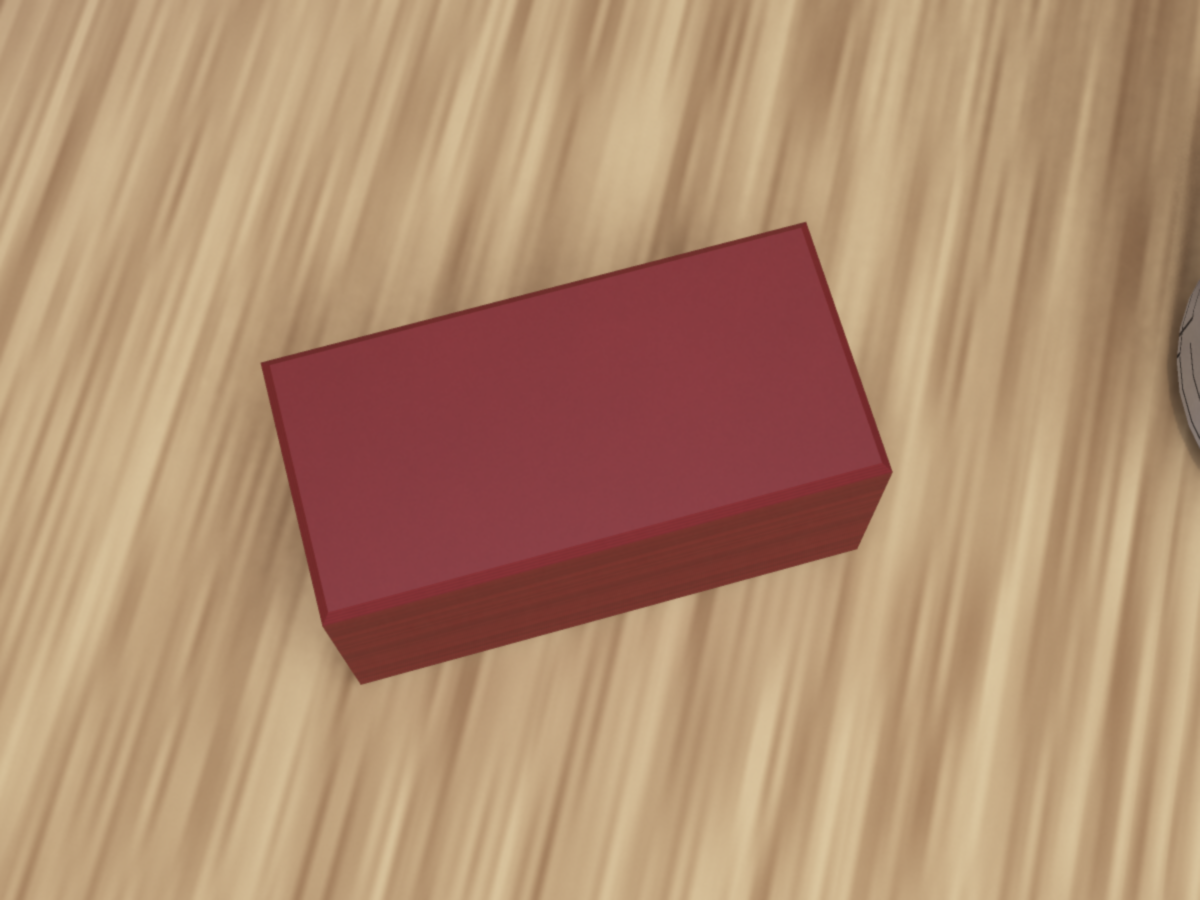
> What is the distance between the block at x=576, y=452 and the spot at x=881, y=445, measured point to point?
4.1 cm
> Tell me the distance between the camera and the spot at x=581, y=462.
24.8 cm
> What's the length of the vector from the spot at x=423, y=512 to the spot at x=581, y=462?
2.2 cm
